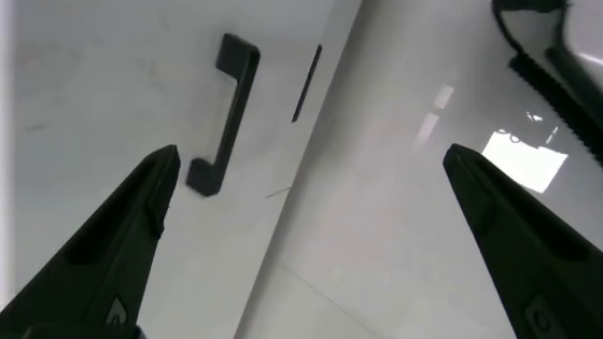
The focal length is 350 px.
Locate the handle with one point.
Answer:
(238, 113)

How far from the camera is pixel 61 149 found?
0.226 metres

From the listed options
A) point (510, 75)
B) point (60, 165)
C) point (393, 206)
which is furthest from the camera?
point (393, 206)

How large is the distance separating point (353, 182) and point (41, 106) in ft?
1.694

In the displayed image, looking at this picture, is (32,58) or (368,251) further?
(368,251)

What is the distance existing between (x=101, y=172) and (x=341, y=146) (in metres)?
0.452

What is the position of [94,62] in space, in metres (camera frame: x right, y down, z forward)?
(-0.127, -0.065, 0.217)

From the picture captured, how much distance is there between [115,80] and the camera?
0.761 feet

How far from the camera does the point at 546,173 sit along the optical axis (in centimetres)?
49.6

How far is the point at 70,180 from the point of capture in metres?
0.241

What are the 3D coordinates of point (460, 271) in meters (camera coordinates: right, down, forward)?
(0.258, 0.167, 0.579)

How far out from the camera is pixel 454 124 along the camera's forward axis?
546mm

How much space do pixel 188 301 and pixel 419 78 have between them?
18.47 inches

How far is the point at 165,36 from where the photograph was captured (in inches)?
9.64

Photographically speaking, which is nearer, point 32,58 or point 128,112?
point 32,58

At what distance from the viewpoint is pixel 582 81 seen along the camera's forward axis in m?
0.304

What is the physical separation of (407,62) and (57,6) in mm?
488

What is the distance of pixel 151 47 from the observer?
241 mm
